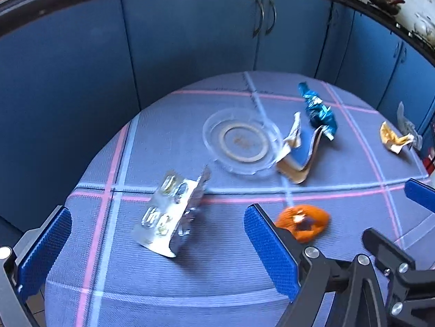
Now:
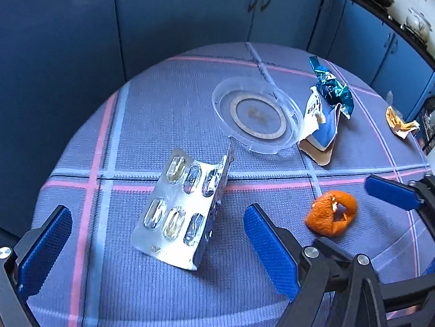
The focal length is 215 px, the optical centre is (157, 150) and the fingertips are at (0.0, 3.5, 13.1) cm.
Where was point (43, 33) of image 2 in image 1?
[66, 67]
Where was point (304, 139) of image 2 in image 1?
[280, 160]
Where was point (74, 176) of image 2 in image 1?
[94, 188]
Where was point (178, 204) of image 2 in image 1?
[168, 211]
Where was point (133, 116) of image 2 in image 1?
[140, 143]
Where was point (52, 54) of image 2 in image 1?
[75, 85]
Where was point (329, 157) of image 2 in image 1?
[304, 175]
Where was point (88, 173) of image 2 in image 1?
[104, 186]
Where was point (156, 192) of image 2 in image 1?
[152, 201]
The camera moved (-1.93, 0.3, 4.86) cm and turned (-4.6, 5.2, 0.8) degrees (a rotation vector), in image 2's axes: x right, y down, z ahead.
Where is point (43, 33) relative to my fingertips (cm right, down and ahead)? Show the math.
Same point in image 1: (66, 67)
Lens distortion: too large to triangulate
Depth: about 20.2 cm
Right of the camera: about -13.5 cm
Down from the camera: about -13.9 cm
Offset = (right, down, depth) - fingertips = (-13.5, -13.9, 20.2) - (0.0, 3.5, 13.1) = (-13.5, -17.4, 7.1) cm
Would closing now pinch that exact spot? no
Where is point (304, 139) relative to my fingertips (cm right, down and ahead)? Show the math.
Same point in image 1: (280, 160)
Lens distortion: too large to triangulate
Depth: about 15.6 cm
Right of the camera: about 12.9 cm
Down from the camera: about -1.0 cm
Offset = (right, down, depth) - fingertips = (12.9, -1.0, 15.6) - (0.0, 3.5, 13.1) = (12.9, -4.5, 2.5) cm
Would closing now pinch that exact spot? no
